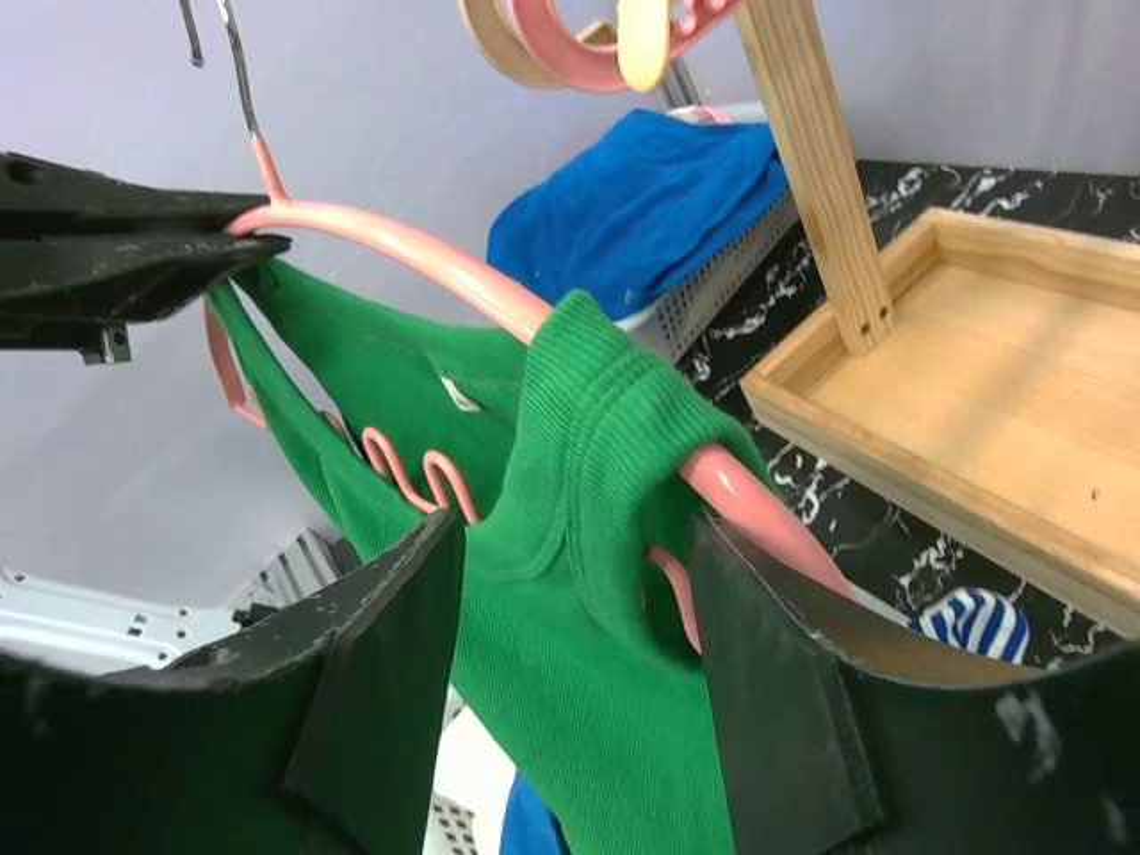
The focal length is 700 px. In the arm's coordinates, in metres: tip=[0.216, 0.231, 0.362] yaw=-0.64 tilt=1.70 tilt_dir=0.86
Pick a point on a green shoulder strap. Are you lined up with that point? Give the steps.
Green shoulder strap: pixel (597, 428)
Spot straight below the gripper: below the picture
Offset right in the picture ≈ 0.012 m
Offset up in the picture ≈ 0.018 m
Picture right, in the arm's axes = (cos(yaw), sin(yaw)) = (cos(-0.64), sin(-0.64)) = (0.802, -0.597)
Picture up, in the arm's axes = (-sin(yaw), cos(yaw)) = (0.597, 0.802)
Move = offset right · picture right + offset up · picture up = 0.012 · (0.802, -0.597) + 0.018 · (0.597, 0.802) = (0.020, 0.007) m
Goal = tip + move = (0.216, 0.231) + (0.020, 0.007) = (0.236, 0.238) m
Distance to move = √(0.020² + 0.007²) = 0.021 m
Lined up (within 0.02 m)? 0.021 ≥ 0.02, so no
